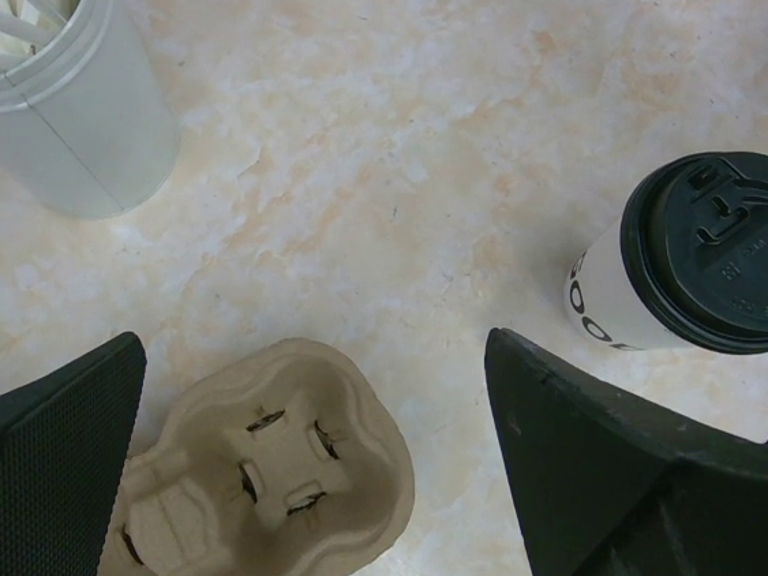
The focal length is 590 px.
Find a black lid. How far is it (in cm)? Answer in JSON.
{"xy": [731, 234], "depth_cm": 24.5}
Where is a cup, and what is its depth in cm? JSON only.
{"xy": [68, 118], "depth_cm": 26.8}
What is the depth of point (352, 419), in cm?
26.9
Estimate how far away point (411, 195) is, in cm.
37.6
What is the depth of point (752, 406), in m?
0.341
